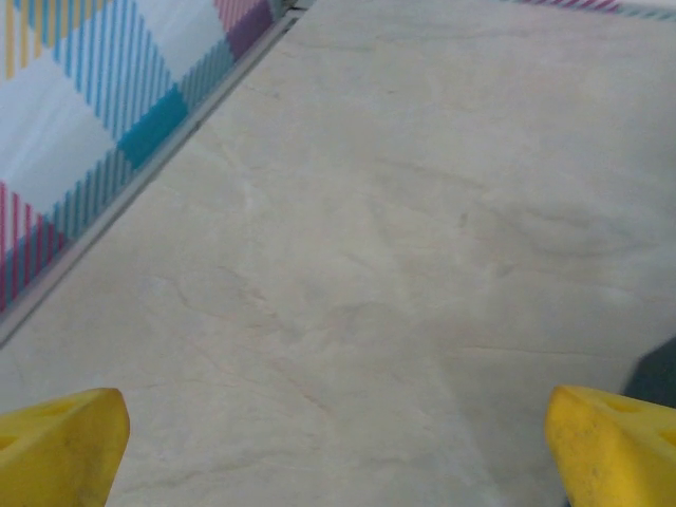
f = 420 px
Between pixel (491, 23) and pixel (628, 213), how far is it?
[1] 224 millimetres [2] 109 millimetres
1

Kindly provide the distance between pixel (263, 263) and pixel (127, 69).
[1] 115 millimetres [2] 477 millimetres [3] 235 millimetres
3

depth from camera for pixel (152, 61)
[1] 378 millimetres [2] 594 millimetres
1

please estimate depth for pixel (127, 69)
[1] 357 millimetres [2] 1493 millimetres [3] 730 millimetres
1

